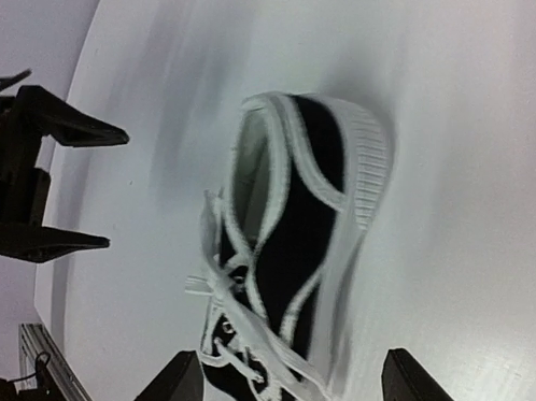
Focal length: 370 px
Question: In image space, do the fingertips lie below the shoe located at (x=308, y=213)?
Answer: Yes.

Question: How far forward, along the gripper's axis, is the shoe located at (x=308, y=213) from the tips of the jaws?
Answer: Looks like 3.6 in.

